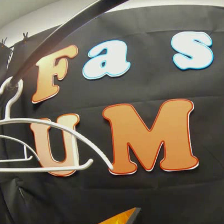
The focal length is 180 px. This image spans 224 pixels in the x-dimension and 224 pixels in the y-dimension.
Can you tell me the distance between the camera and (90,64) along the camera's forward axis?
2.766 ft

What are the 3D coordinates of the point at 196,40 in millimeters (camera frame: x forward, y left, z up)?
(738, -378, 416)

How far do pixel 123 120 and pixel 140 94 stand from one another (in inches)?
5.69

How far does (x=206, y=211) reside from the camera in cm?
54.2

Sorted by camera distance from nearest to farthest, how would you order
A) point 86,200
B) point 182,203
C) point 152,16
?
1. point 182,203
2. point 86,200
3. point 152,16

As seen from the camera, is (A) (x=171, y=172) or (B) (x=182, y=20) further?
(B) (x=182, y=20)

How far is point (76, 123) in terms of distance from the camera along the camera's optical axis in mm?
764

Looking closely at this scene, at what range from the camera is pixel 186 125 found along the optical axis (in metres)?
0.65

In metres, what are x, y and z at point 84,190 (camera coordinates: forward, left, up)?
(0.710, 0.145, -0.374)

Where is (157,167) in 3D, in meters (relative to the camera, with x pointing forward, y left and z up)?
(0.645, -0.170, -0.246)

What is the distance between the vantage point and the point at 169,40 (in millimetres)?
774

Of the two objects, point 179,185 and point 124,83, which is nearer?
point 179,185

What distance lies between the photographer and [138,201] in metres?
0.64

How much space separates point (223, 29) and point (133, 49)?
0.51m

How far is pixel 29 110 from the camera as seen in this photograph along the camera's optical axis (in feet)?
2.81

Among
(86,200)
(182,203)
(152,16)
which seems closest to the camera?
(182,203)

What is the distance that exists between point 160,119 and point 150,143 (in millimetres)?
118

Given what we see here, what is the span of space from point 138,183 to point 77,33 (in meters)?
0.95

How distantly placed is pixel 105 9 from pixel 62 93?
706 mm

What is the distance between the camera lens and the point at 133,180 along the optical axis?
2.167 ft

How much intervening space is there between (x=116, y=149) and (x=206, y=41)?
71.4 cm

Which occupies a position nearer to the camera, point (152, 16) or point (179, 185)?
point (179, 185)

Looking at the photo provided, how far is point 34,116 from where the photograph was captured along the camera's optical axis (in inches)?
33.00
